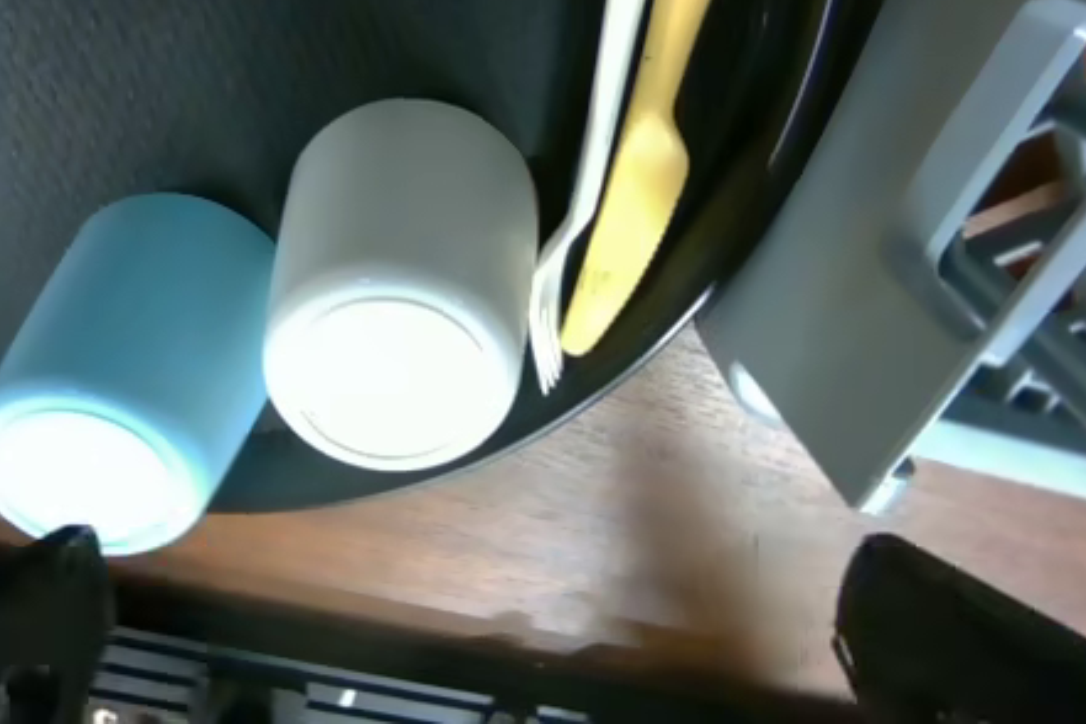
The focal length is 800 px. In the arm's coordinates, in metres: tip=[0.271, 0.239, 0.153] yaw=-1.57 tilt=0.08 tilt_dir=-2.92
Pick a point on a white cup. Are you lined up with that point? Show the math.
White cup: at (410, 227)
Going straight down, the gripper lands at: (469, 195)
Error right in the image ≈ -0.014 m
Error up in the image ≈ 0.000 m
Image right, in the arm's axes = (cos(yaw), sin(yaw)) = (cos(-1.57), sin(-1.57)) = (0.001, -1.000)
Image up, in the arm's axes = (-sin(yaw), cos(yaw)) = (1.000, 0.001)
Move = error right * image right + error up * image up = -0.014 * (0.001, -1.000) + 0.000 * (1.000, 0.001) = (0.000, 0.014) m
New position = tip + move = (0.271, 0.239) + (0.000, 0.014) = (0.271, 0.253) m
Length of the move = sqrt(0.000^2 + 0.014^2) = 0.014 m
Lined up (within 0.02 m)? 0.014 < 0.02, so yes
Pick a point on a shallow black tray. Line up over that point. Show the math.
Shallow black tray: at (30, 33)
Going straight down, the gripper lands at: (469, 195)
Error right in the image ≈ -0.122 m
Error up in the image ≈ 0.028 m
Image right, in the arm's axes = (cos(yaw), sin(yaw)) = (cos(-1.57), sin(-1.57)) = (0.001, -1.000)
Image up, in the arm's axes = (-sin(yaw), cos(yaw)) = (1.000, 0.001)
Move = error right * image right + error up * image up = -0.122 * (0.001, -1.000) + 0.028 * (1.000, 0.001) = (0.028, 0.122) m
New position = tip + move = (0.271, 0.239) + (0.028, 0.122) = (0.299, 0.361) m
Length of the move = sqrt(0.028^2 + 0.122^2) = 0.125 m
Already lined up (within 0.02 m)? 0.125 >= 0.02, so no
